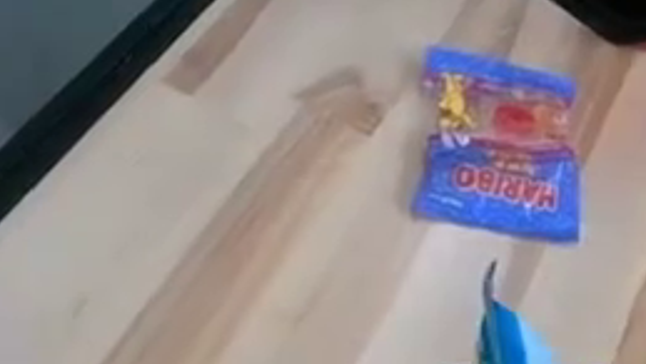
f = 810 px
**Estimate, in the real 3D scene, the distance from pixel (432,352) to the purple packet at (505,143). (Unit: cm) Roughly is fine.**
11 cm.

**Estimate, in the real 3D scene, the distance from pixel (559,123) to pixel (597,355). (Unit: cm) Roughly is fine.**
11 cm.

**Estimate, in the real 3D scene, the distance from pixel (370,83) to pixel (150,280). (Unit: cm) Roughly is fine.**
13 cm.

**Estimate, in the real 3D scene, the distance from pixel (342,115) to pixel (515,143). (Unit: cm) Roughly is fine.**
8 cm.

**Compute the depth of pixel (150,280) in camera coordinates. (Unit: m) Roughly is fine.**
0.31 m.

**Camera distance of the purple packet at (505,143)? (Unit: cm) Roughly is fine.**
36 cm.

